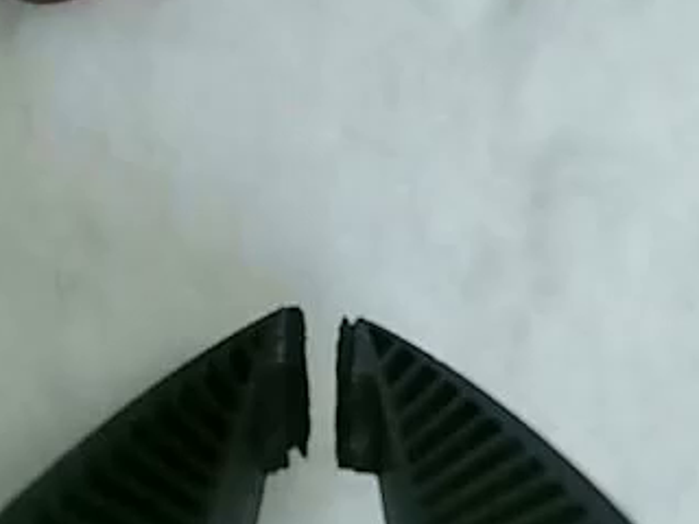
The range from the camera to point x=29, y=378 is 13 cm.
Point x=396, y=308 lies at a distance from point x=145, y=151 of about 4 cm.
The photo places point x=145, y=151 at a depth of 13 cm.
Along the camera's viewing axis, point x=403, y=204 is 13 cm out.
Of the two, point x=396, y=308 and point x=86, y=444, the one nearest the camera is point x=86, y=444.
